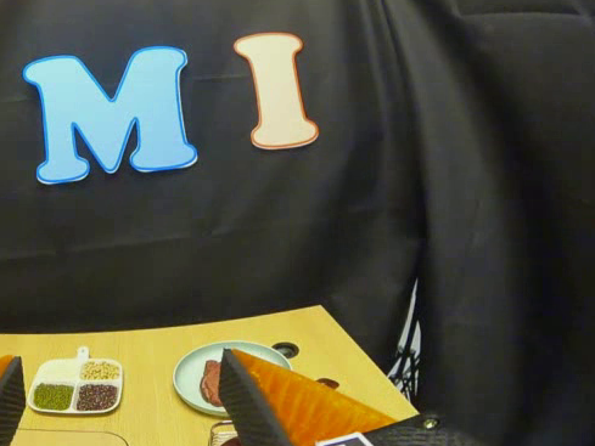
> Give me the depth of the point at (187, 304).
It's 885 mm away.
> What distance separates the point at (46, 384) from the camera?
About 513 mm from the camera.
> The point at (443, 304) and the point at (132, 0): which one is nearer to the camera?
Closer: the point at (132, 0)
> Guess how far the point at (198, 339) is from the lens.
Somewhere near 738 mm.
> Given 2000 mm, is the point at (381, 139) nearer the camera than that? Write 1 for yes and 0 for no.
1
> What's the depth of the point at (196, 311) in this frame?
I'd estimate 900 mm.
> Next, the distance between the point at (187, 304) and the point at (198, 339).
They're about 168 mm apart.
